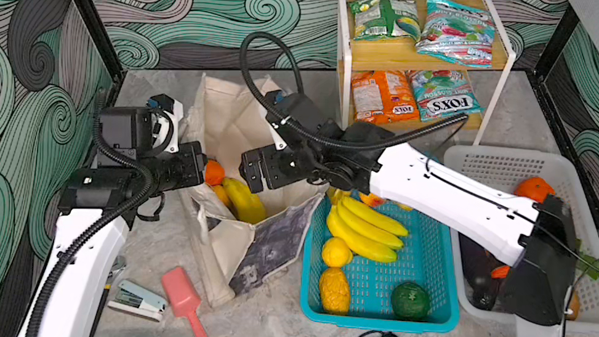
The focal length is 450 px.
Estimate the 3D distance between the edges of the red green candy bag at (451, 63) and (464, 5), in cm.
13.4
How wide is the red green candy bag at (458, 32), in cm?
11.6
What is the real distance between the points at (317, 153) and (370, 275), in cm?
41.4
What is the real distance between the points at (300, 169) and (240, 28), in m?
0.634
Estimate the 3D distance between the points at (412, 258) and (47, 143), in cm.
81.0
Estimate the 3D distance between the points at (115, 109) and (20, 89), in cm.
44.6
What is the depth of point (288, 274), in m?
0.880
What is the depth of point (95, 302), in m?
0.461
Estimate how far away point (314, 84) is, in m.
1.197
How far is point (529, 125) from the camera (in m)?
1.127
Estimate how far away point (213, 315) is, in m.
0.832
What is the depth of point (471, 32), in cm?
78.6
